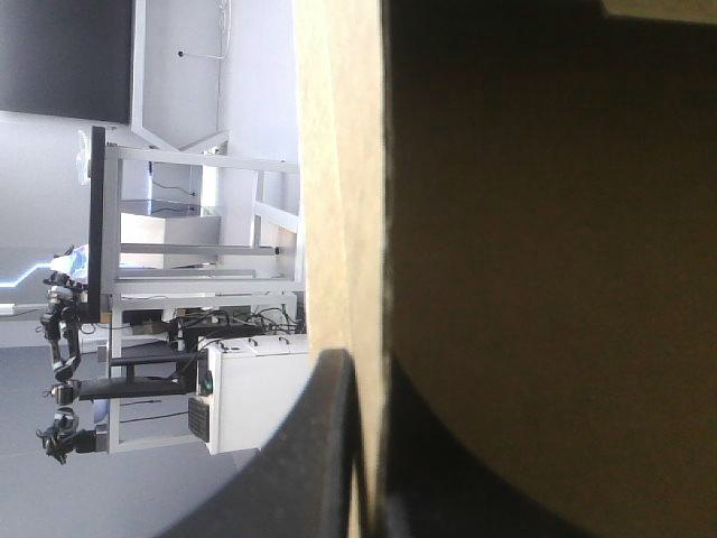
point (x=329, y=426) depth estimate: 0.084 m
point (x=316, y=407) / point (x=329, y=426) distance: 0.007 m
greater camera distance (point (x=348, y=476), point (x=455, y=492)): point (x=348, y=476)
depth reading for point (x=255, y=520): 0.061 m
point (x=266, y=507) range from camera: 0.064 m
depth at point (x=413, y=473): 0.072 m
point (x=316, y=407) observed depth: 0.090 m
